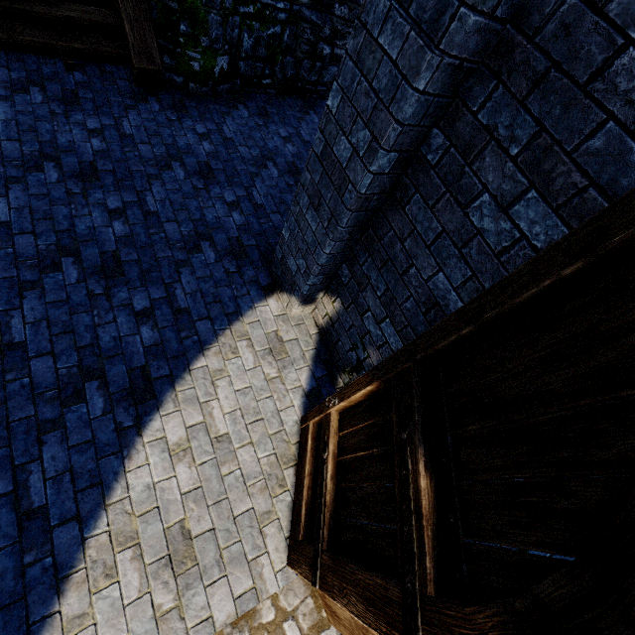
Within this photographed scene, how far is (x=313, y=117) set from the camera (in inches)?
255

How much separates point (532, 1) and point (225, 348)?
3.53m

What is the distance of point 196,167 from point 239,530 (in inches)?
188

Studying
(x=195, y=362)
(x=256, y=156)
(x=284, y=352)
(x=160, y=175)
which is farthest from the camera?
(x=256, y=156)

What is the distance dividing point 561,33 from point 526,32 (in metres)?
0.17

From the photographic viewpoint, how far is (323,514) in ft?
7.82

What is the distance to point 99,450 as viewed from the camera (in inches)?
112

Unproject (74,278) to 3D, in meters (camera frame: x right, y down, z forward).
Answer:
(-2.65, -0.43, 3.47)

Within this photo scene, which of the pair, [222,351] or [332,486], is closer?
[332,486]

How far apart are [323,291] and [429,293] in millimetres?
1598

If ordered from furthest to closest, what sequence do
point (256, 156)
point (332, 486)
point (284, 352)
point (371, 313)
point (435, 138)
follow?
point (256, 156) > point (284, 352) > point (371, 313) > point (332, 486) > point (435, 138)

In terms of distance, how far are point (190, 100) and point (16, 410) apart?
5301 mm

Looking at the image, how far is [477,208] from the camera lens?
6.46 ft

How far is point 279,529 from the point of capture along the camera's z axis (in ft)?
9.94

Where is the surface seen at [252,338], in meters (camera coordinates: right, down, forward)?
(-0.78, 0.26, 3.83)

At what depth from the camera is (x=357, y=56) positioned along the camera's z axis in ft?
6.97

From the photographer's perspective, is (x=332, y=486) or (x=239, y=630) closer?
(x=332, y=486)

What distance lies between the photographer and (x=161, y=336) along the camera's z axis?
3486 millimetres

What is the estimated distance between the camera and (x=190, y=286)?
388 centimetres

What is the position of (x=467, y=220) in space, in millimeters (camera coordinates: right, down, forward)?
(966, -622, 2041)

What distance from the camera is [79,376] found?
3062 mm

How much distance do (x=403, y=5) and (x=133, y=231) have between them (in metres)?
3.60

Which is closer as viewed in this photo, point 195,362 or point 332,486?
point 332,486
